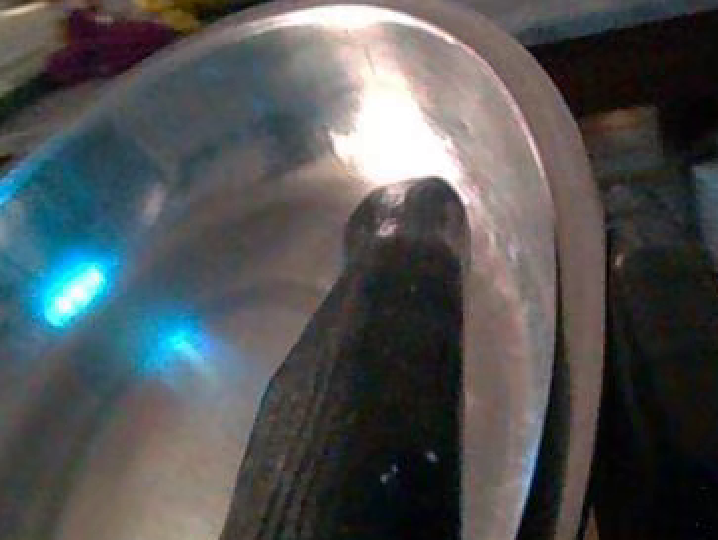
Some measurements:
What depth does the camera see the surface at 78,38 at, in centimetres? Somewhere near 87.0 cm.
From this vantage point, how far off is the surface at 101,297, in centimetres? Its depth is about 19.5 cm.
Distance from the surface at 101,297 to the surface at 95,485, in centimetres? 4.2 cm or so.
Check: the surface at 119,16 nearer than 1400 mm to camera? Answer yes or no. yes
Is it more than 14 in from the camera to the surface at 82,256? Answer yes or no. no
